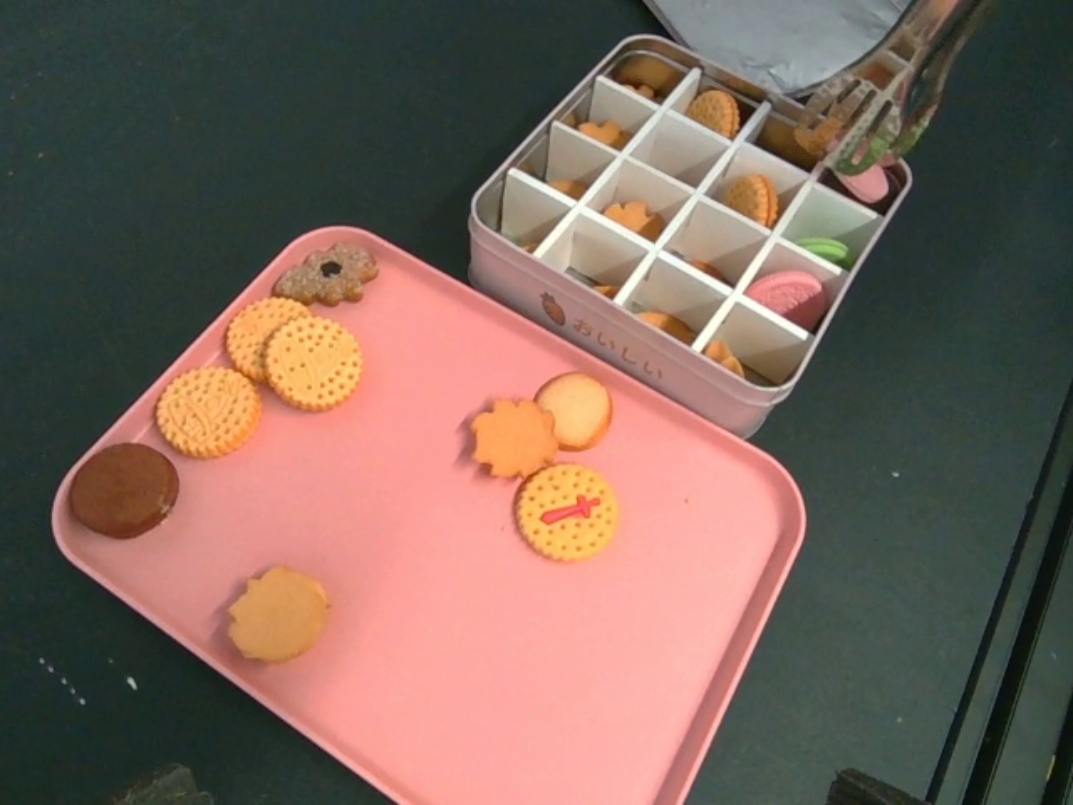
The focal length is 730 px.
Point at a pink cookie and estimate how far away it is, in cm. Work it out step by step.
Location: (790, 292)
Edge pixels: (763, 277), (826, 312)
Size in pixels = sqrt((826 - 763)^2 + (312 - 277)^2) = 72 px
True size: about 3.7 cm
Depth = focal length * true size / size in pixels = 730 * 3.7 / 72 = 37.5 cm
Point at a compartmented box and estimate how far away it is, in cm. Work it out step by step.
Location: (533, 264)
Edge pixels: (530, 135), (835, 307)
Size in pixels = sqrt((835 - 530)^2 + (307 - 135)^2) = 350 px
True size: about 18.4 cm
Depth = focal length * true size / size in pixels = 730 * 18.4 / 350 = 38.4 cm
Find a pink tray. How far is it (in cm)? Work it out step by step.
Location: (513, 678)
Edge pixels: (153, 384), (725, 709)
Size in pixels = sqrt((725 - 153)^2 + (709 - 384)^2) = 658 px
True size: about 30.5 cm
Depth = focal length * true size / size in pixels = 730 * 30.5 / 658 = 33.8 cm
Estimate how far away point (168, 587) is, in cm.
32.4
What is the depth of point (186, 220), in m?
0.418
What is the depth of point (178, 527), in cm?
33.6
